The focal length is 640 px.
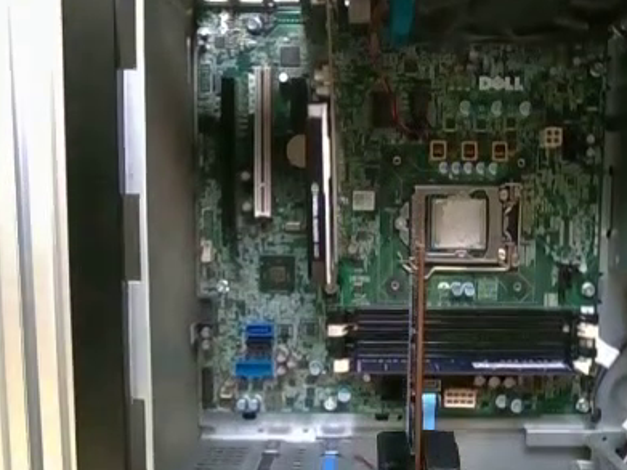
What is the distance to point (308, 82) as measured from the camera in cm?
38.1

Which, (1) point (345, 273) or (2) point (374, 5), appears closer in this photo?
(2) point (374, 5)

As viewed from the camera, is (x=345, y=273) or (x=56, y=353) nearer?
(x=345, y=273)

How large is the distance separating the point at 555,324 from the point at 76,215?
27.5cm

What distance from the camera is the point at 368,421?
39.1 centimetres

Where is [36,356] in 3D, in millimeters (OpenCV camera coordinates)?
(-177, 78, 414)

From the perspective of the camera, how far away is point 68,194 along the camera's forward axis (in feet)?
0.780

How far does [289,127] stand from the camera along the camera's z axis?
38.3cm

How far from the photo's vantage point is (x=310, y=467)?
354 millimetres

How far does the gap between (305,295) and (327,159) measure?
0.344 feet

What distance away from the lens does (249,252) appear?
392mm

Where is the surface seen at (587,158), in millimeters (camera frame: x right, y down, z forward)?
(165, -47, 373)

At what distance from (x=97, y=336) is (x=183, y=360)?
0.129 metres

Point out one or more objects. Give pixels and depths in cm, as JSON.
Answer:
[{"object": "motherboard", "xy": [270, 278], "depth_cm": 39.0}]

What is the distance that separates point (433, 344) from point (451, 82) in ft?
0.516

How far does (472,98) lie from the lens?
0.380m

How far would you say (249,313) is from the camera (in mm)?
393

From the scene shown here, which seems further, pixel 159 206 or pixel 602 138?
pixel 602 138
